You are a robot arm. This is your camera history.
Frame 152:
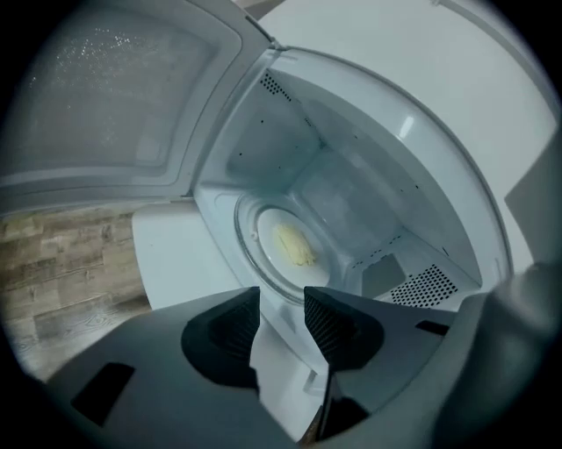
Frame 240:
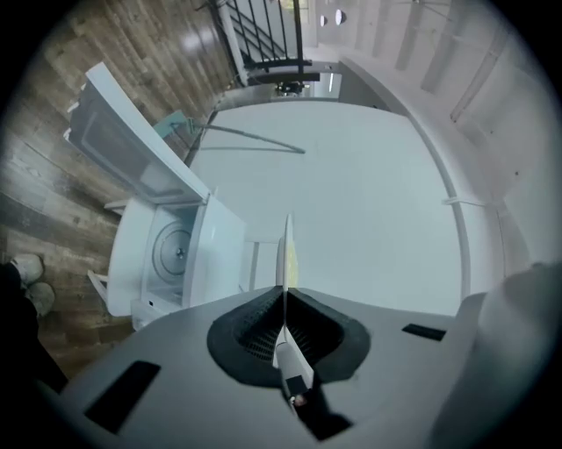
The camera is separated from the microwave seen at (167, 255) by 361 mm.
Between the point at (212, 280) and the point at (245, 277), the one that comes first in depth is the point at (212, 280).
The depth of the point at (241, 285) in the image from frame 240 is 531 mm.
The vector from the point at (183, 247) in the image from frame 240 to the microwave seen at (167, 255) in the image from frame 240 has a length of 80 mm.
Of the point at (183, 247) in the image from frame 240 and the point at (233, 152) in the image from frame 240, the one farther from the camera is the point at (233, 152) in the image from frame 240.
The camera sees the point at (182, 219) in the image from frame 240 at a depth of 433 mm.
